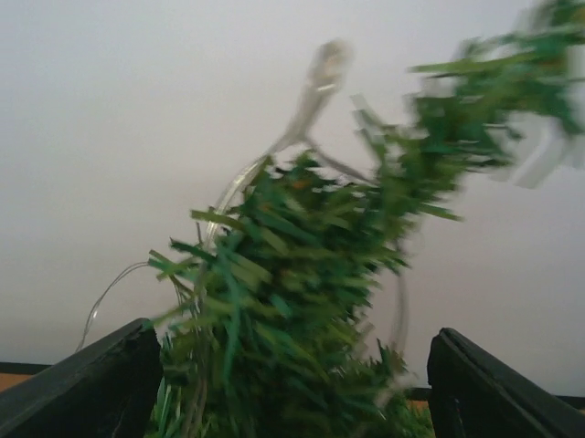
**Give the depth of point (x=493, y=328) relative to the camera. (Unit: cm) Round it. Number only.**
46

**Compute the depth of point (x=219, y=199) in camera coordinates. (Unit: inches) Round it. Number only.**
15

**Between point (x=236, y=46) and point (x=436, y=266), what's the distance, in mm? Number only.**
313

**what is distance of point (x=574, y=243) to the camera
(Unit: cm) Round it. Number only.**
38

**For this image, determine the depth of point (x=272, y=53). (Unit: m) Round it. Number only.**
0.30

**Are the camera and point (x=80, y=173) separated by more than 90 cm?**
No

